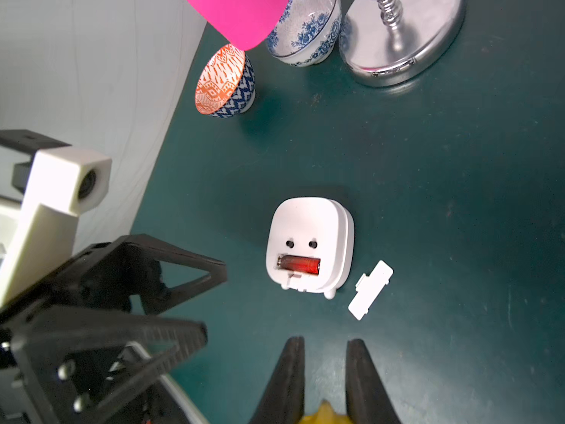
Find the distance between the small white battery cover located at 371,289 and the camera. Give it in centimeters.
24.7
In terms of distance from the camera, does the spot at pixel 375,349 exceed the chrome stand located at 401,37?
No.
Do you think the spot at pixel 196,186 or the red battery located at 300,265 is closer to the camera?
red battery located at 300,265
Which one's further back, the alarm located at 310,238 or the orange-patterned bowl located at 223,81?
orange-patterned bowl
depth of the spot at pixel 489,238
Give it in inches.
7.8
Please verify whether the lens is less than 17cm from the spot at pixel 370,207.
No.
